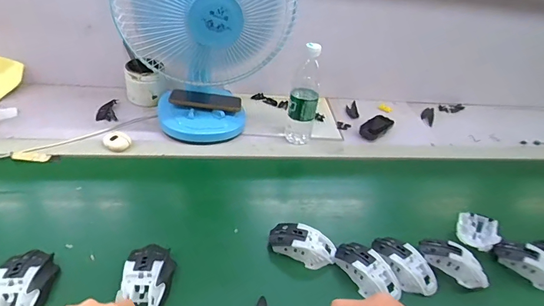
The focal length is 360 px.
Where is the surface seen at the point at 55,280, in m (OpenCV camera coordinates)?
(-0.313, 0.184, 0.524)

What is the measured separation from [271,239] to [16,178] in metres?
0.481

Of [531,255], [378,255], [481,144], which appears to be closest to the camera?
[378,255]

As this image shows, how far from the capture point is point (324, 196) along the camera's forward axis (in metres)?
0.755

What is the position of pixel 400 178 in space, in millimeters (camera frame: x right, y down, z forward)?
(322, 63, 912)

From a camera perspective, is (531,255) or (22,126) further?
(22,126)

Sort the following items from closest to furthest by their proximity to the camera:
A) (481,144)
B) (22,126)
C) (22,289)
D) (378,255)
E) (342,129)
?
(22,289)
(378,255)
(22,126)
(342,129)
(481,144)

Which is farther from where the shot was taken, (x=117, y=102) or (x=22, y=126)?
(x=117, y=102)

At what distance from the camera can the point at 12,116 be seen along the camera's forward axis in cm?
81.2

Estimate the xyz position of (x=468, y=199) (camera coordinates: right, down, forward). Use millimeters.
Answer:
(603, 143, 1109)

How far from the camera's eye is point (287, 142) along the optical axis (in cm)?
86.6

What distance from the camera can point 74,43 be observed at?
947 millimetres

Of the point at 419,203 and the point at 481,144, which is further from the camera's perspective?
the point at 481,144

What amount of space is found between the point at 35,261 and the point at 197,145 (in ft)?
1.229

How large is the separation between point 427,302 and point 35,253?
1.993 ft

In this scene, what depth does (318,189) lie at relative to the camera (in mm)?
762

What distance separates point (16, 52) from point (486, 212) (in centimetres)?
143.2

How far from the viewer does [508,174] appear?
1.014 m

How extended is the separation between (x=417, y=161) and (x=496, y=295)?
40.2 cm

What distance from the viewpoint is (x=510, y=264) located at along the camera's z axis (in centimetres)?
66.5

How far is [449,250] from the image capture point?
62.5 cm

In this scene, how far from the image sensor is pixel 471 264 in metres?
0.612

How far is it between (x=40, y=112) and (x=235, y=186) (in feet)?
1.619
